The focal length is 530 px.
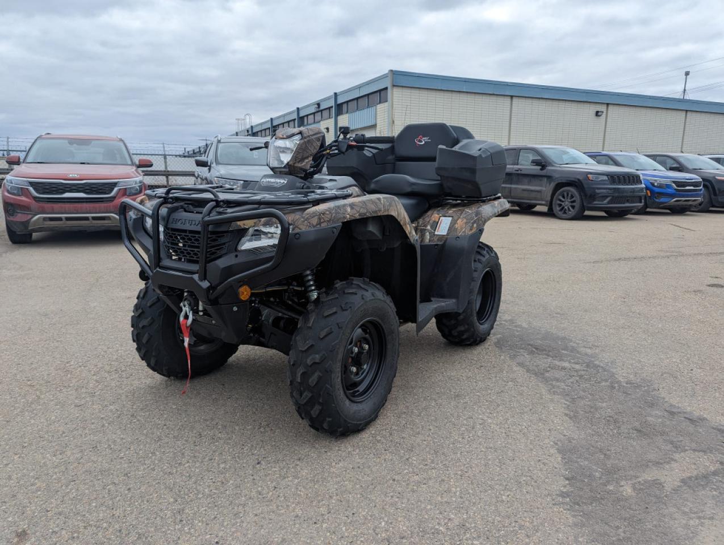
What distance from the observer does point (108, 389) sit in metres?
3.19

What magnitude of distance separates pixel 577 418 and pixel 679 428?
0.50 metres

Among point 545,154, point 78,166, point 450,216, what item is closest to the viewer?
point 450,216

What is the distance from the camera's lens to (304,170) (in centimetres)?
292

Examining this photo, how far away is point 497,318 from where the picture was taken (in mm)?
4551

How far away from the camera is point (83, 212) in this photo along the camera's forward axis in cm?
798

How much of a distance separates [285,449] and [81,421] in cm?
114

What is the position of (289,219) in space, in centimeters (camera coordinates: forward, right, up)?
(222, -30, 22)

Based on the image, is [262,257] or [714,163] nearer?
[262,257]

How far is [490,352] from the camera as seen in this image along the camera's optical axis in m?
3.87

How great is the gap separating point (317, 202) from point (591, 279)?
15.4 feet

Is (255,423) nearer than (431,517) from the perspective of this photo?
No

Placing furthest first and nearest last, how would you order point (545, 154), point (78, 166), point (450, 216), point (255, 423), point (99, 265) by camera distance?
point (545, 154)
point (78, 166)
point (99, 265)
point (450, 216)
point (255, 423)

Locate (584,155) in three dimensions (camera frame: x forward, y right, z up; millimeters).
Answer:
(13148, 5510, 2903)

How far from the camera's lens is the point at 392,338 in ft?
9.20

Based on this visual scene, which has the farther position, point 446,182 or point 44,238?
point 44,238

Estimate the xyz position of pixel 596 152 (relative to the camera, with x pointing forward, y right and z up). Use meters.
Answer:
(13.75, 6.07, 3.09)

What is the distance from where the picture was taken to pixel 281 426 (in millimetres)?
2752

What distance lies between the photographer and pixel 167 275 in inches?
95.7

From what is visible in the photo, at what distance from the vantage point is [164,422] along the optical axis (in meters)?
2.80

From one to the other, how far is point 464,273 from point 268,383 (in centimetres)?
143

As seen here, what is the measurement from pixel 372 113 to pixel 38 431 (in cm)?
2572

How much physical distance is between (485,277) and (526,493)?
2079 mm
